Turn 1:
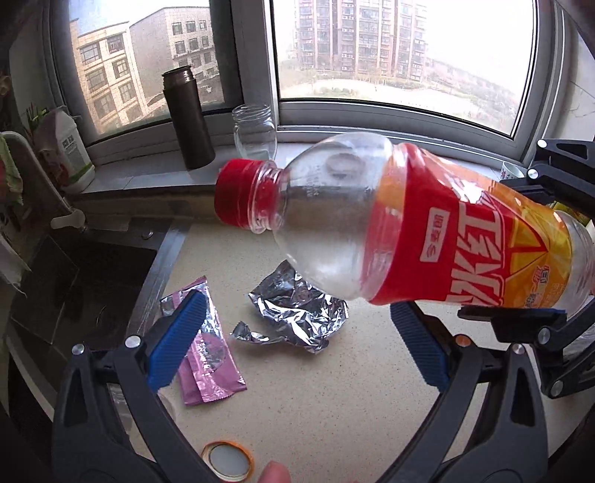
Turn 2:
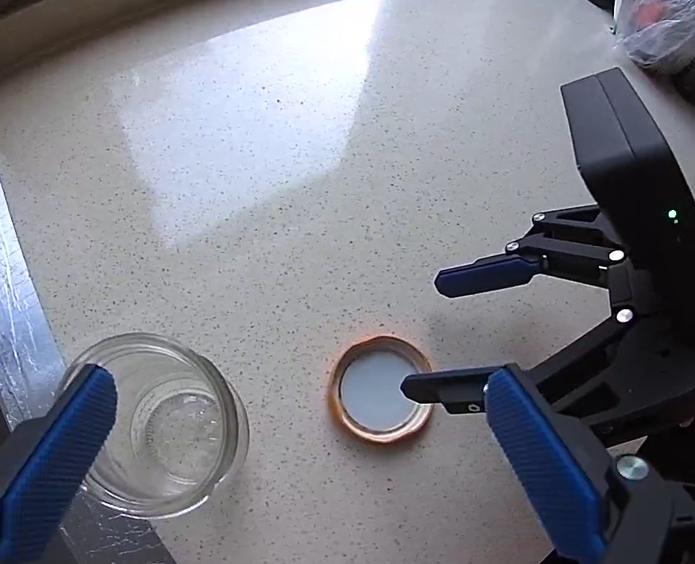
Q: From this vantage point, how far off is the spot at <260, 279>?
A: 0.241 meters.
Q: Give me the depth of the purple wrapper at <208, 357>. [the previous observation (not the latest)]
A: Looks like 0.242 meters.
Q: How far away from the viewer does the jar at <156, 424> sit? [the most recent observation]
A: Its depth is about 0.202 meters.
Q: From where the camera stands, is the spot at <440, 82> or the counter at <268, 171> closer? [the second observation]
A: Should be the counter at <268, 171>.
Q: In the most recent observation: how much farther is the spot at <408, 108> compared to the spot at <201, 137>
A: Looks like 0.045 meters.
